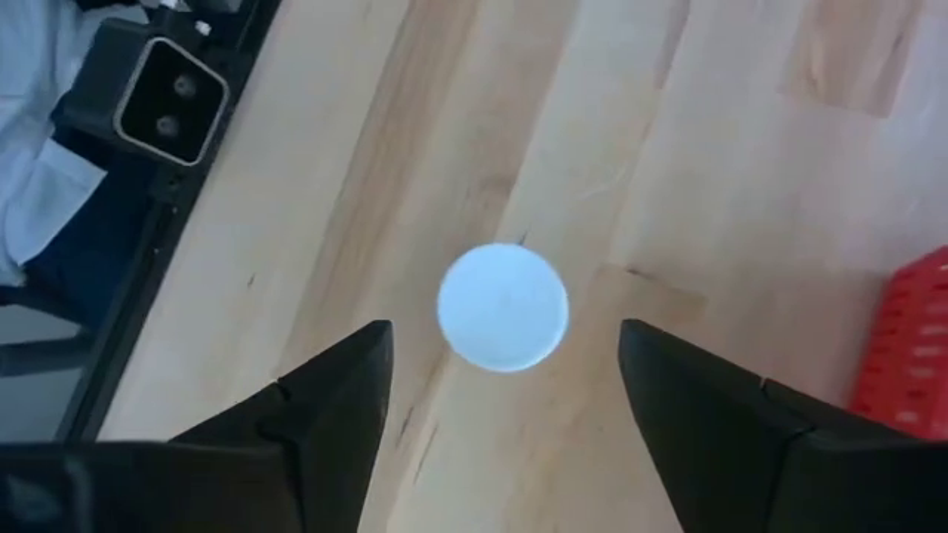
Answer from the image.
> Is the red basket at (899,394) at a distance of less than 30 cm from the tips of the gripper fingers?
[1] No
[2] Yes
2
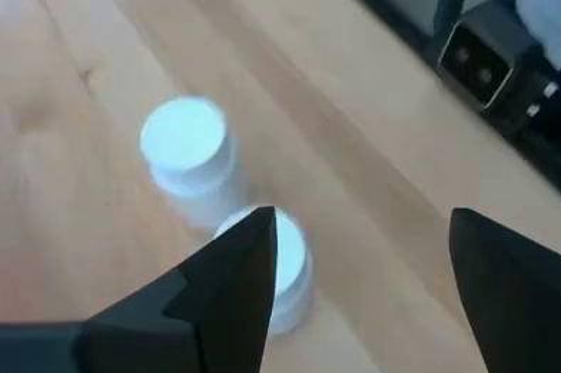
> Is the round cap at (186,145) at a distance of less than 7 cm from the tips of the gripper fingers?
[1] Yes
[2] No
2
